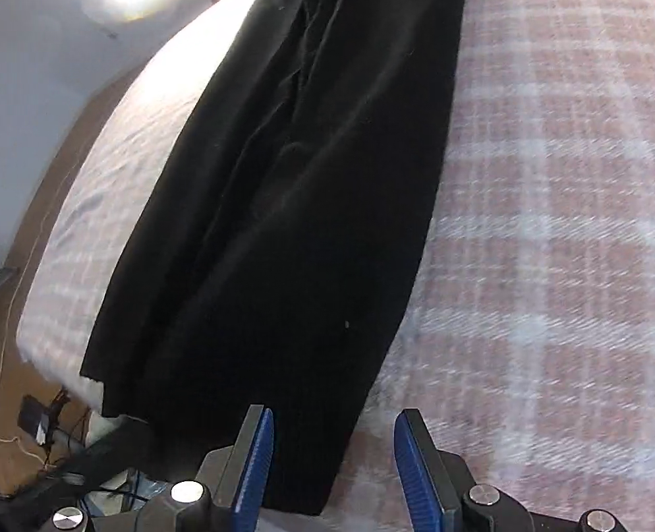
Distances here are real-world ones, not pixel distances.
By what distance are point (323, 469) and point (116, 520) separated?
0.326ft

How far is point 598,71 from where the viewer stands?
14.9cm

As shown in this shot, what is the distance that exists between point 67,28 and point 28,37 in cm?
31.6

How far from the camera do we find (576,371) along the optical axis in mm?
112

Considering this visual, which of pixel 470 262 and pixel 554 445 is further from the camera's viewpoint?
pixel 470 262

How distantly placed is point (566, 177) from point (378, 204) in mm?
81

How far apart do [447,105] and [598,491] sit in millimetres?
179

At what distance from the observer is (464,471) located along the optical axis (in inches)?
3.18

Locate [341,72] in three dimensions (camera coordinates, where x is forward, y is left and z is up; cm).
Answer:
(23.2, -0.9, 12.0)

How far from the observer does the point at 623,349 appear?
105 mm

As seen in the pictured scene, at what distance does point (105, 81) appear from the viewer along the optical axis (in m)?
2.168

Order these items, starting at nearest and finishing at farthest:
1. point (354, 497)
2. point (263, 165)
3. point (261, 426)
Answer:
1. point (261, 426)
2. point (354, 497)
3. point (263, 165)

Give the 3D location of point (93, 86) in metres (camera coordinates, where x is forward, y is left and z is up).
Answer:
(2.202, 1.527, 1.234)

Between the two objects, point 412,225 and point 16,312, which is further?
point 16,312

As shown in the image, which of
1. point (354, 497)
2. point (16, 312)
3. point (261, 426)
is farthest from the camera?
point (16, 312)

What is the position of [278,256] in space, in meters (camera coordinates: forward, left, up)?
(0.175, 0.021, 0.004)

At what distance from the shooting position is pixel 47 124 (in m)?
2.006

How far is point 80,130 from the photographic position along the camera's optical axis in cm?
199.8

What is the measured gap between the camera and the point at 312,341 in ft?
0.542

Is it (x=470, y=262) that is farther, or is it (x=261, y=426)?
(x=470, y=262)

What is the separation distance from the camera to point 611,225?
0.122 meters

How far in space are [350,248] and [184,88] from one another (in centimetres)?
37.1

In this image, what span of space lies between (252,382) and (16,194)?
8.601ft
